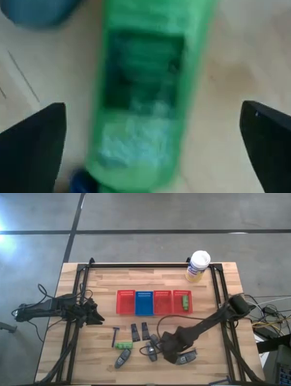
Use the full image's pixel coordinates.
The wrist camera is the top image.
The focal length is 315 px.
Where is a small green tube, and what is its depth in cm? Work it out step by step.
Position in the image: (147, 91)
Edges: (96, 99), (187, 115)
Span in pixels = √((187 - 96)² + (115 - 99)²) = 92 px
Real span ≈ 3.2 cm
Depth = focal length · real span / span in pixels = 315 · 3.2 / 92 = 11.0 cm
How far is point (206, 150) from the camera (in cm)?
14.0
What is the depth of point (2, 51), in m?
0.131
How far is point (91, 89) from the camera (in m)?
0.134
